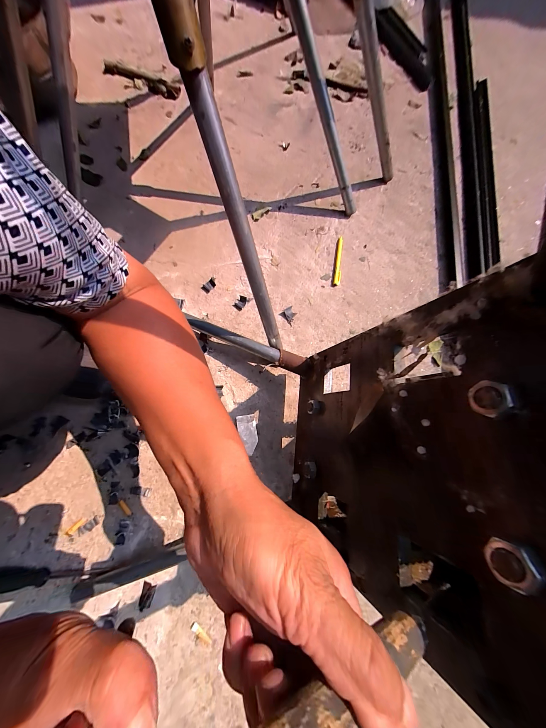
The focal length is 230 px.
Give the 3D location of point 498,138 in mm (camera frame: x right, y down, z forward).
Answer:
(614, -615, 636)

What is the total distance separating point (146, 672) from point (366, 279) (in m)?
0.615

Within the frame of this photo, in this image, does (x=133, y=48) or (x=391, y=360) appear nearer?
(x=391, y=360)

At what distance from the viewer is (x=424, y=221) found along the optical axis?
0.571 m

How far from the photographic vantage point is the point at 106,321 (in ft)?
0.667

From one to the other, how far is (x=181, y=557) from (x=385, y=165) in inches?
35.09

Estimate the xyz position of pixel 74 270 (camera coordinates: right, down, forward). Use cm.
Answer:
(-13.8, -6.5, 16.2)

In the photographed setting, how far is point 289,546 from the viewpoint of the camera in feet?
0.409

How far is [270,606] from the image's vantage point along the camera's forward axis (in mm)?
112

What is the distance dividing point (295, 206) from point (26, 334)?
59.7 centimetres

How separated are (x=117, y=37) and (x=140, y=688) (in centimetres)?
124.0

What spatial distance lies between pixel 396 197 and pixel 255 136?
15.59 inches

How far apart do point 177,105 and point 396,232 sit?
0.639m

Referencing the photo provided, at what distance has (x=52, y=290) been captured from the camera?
0.528ft

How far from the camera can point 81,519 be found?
409mm

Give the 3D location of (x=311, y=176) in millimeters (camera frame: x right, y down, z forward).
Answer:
(97, -472, 589)

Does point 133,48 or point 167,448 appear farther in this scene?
point 133,48

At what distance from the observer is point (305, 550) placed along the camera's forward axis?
0.128 m

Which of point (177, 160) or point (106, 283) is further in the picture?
point (177, 160)

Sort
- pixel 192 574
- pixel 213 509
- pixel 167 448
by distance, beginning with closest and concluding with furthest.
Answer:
pixel 213 509
pixel 167 448
pixel 192 574

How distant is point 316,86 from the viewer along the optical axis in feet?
1.344

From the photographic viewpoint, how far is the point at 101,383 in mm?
447

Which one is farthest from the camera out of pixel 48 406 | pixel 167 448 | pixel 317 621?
pixel 48 406
